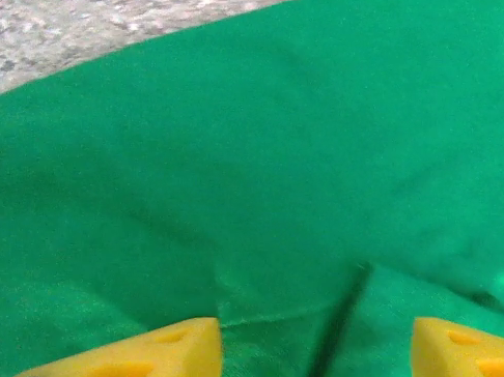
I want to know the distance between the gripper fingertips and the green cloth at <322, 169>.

0.050m

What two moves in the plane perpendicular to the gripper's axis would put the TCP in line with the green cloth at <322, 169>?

right by 0.002m, up by 0.024m

